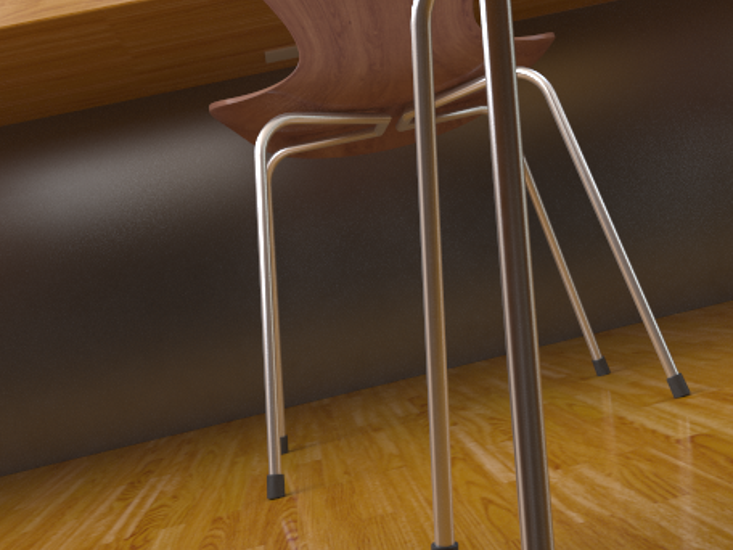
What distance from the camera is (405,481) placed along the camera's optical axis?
1294 mm

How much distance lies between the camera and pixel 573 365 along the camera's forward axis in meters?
1.97

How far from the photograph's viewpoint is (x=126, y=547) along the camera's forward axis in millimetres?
1309

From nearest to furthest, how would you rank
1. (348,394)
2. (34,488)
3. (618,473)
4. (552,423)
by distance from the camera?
1. (618,473)
2. (552,423)
3. (34,488)
4. (348,394)

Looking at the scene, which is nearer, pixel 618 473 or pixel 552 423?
pixel 618 473

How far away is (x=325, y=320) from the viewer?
2416 mm

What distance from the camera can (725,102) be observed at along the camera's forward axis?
2453mm

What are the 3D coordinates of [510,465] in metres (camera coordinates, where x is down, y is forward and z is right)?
(0.17, 1.24, 0.13)

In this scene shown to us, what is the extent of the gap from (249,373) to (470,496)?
130 centimetres

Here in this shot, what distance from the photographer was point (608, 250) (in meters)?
2.44

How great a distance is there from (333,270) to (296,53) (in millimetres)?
378

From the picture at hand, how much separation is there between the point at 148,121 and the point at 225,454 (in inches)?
28.5

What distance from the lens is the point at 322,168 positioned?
242 cm

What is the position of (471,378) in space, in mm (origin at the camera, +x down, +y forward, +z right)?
(155, 2143, 159)

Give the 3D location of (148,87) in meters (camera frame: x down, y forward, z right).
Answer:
(-0.30, 2.32, -0.35)

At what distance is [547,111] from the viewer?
8.00 feet

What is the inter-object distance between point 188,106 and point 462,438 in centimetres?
109

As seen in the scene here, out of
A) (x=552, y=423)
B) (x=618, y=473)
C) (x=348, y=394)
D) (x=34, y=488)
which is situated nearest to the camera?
(x=618, y=473)

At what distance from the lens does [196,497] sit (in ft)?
5.03

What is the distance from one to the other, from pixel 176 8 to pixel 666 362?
761mm

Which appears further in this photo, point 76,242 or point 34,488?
point 76,242

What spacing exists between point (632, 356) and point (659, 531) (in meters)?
1.07

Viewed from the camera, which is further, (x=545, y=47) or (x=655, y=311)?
(x=655, y=311)
